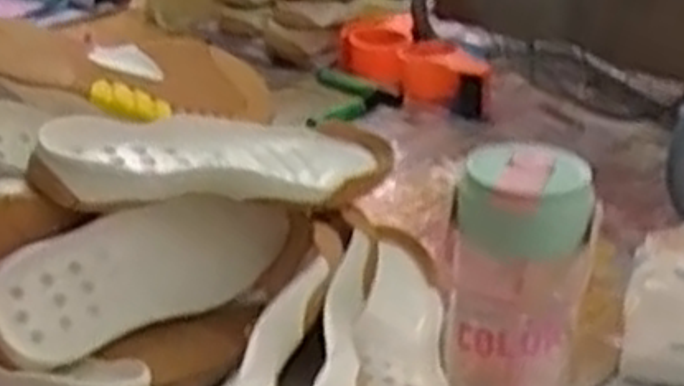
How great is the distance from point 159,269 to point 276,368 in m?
0.146

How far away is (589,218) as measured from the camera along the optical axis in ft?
2.331

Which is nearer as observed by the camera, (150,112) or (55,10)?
(150,112)

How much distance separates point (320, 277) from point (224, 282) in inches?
4.14

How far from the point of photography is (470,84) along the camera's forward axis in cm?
136.2

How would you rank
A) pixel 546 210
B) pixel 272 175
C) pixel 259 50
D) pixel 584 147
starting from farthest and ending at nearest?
1. pixel 259 50
2. pixel 584 147
3. pixel 272 175
4. pixel 546 210

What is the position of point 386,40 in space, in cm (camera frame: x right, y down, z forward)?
(5.6, -19.4, 147.5)

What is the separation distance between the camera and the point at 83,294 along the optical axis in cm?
76.3

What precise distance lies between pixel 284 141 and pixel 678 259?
305mm

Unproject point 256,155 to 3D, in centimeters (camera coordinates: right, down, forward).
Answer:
(-6.3, -2.7, 84.1)

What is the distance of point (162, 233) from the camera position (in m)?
0.801

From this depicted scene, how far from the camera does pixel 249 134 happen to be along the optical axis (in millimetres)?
856

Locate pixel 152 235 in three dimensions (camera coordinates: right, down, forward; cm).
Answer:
(-13.2, 2.9, 79.6)

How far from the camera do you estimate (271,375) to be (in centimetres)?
68.9

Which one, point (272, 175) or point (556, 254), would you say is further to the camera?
point (272, 175)

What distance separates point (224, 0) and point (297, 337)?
975 millimetres

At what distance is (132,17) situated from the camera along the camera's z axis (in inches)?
68.26

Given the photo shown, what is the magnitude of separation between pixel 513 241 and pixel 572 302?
0.052m

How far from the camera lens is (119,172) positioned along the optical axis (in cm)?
77.0

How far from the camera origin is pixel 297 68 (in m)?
1.518

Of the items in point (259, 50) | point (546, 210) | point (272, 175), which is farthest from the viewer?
point (259, 50)

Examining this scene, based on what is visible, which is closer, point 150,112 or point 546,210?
point 546,210
